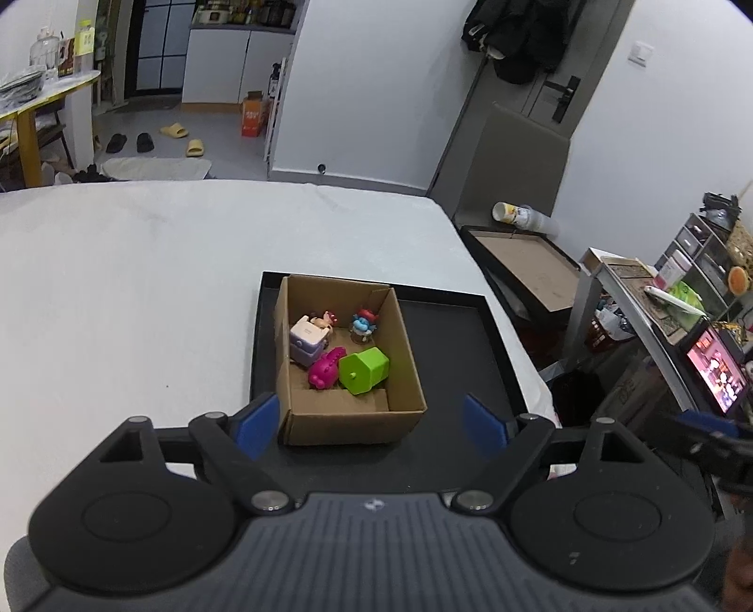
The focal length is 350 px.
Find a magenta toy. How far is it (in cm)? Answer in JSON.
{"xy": [325, 369], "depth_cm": 44.5}
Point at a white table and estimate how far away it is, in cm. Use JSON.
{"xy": [141, 282], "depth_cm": 49.7}
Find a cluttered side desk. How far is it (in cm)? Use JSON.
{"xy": [659, 301], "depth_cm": 49.8}
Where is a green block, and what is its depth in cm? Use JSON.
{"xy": [364, 369], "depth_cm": 44.4}
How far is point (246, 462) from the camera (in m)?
0.071
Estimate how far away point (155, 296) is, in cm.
48.8
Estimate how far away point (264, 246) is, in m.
0.646
